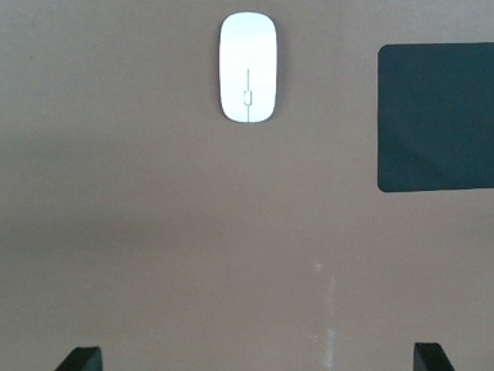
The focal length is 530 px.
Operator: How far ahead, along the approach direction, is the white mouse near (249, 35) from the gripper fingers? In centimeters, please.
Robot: 39.3 centimeters
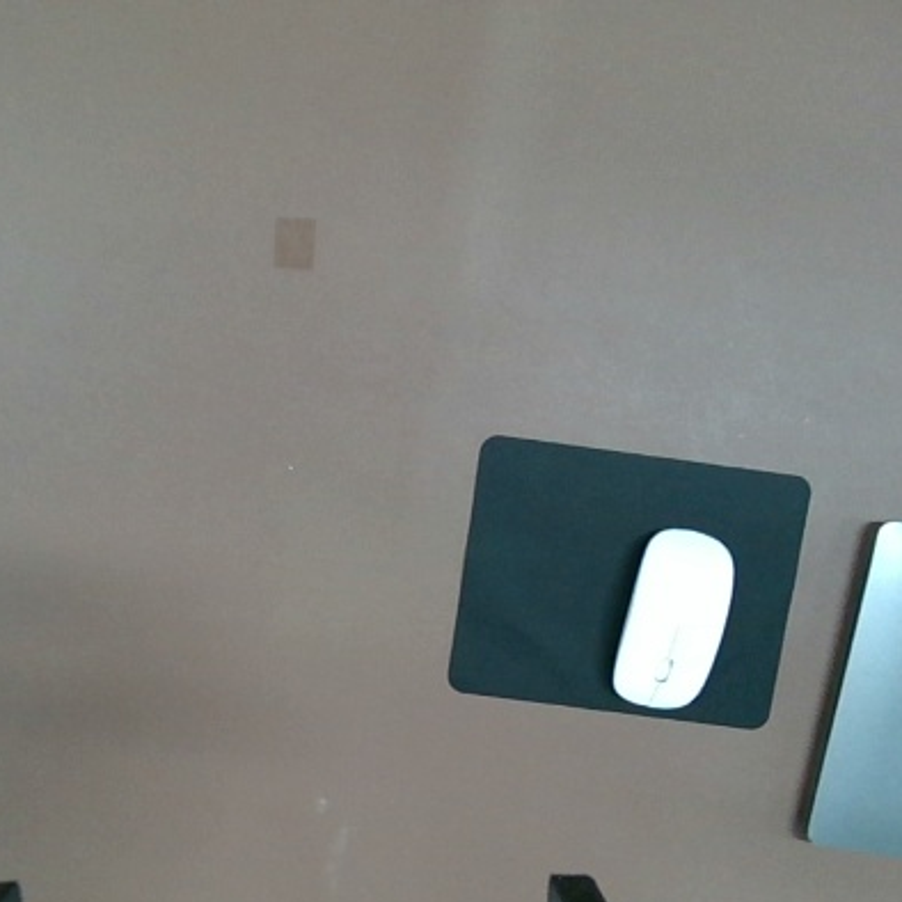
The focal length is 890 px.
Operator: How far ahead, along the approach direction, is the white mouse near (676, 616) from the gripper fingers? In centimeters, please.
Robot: 38.7 centimeters
